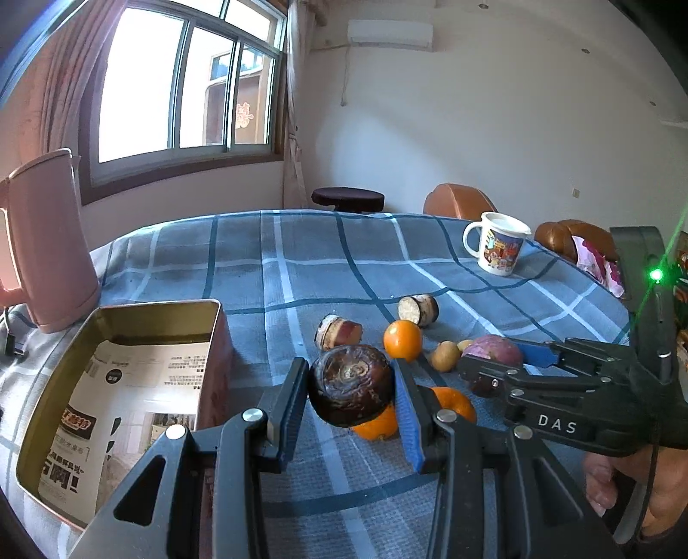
Euclidean pixel (569, 236)–the tin box at (129, 339) (cm) = 278.6
Euclidean pixel (530, 121)–pixel (224, 415) (cm) = 302.3
Euclidean pixel (219, 109)–pixel (528, 197) (cm) = 283.4
Euclidean pixel (463, 343)–pixel (259, 241) (cm) = 31.6
the tin box at (129, 339) z distance from camera (cm) = 20.4
